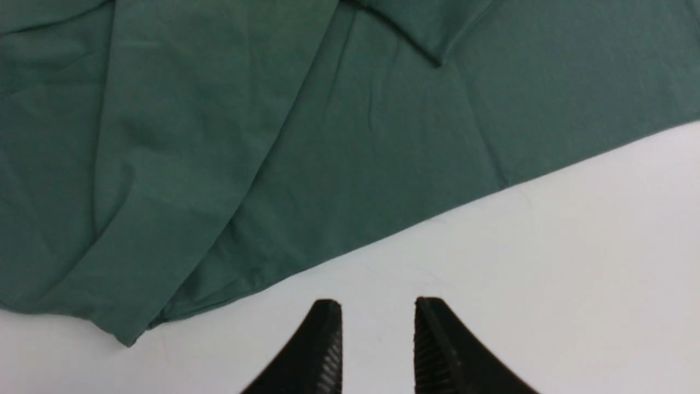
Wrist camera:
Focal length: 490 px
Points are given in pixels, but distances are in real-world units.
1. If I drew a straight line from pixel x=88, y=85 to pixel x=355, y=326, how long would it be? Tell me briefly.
232 millimeters or so.
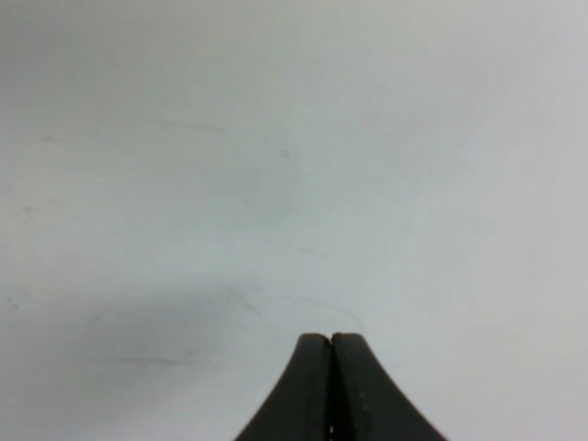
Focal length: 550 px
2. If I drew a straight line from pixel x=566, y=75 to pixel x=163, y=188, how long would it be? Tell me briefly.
101 millimeters or so.
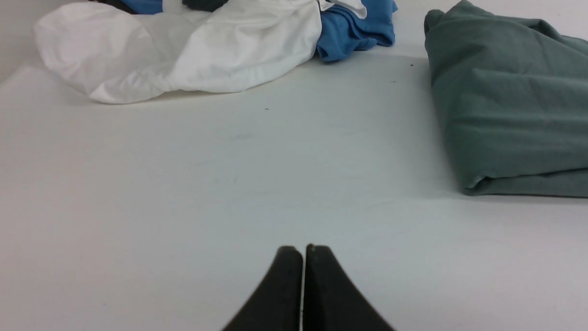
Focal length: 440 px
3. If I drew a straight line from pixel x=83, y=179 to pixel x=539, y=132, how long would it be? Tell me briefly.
350 millimeters or so.
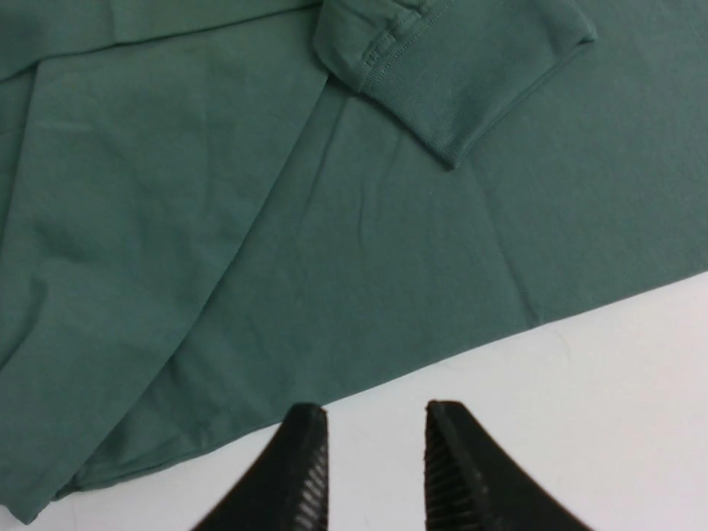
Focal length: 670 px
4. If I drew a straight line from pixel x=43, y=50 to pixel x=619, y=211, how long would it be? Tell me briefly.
283 millimeters or so.
